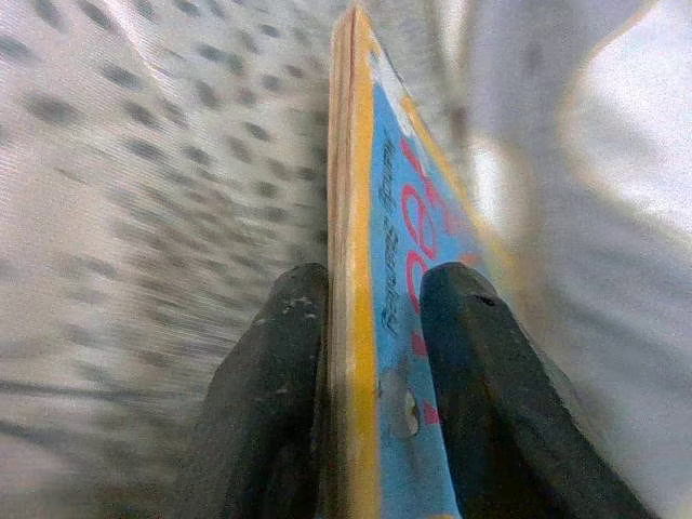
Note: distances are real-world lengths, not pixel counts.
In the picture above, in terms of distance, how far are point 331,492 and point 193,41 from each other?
105 mm

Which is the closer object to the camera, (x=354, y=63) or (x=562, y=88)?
(x=354, y=63)

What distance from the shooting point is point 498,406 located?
0.200 feet

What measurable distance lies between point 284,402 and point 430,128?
0.187 metres

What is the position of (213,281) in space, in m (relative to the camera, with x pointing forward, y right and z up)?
(0.088, -0.027, -0.004)

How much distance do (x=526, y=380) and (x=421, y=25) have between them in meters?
0.243

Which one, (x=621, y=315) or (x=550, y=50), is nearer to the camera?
(x=621, y=315)

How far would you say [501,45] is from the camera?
29.0 cm

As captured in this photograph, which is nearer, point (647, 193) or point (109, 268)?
point (109, 268)

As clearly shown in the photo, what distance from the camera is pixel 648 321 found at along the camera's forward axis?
0.211 m

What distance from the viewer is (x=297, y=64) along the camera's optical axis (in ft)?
0.440

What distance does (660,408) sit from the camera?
200 mm

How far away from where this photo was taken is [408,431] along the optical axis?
0.088 m

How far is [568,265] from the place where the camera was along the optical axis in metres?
0.244

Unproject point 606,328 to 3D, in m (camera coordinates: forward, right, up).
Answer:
(0.223, 0.131, -0.034)

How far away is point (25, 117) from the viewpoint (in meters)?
0.075

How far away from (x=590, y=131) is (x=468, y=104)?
0.231ft

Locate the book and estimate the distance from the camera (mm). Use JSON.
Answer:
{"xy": [372, 325], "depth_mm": 84}
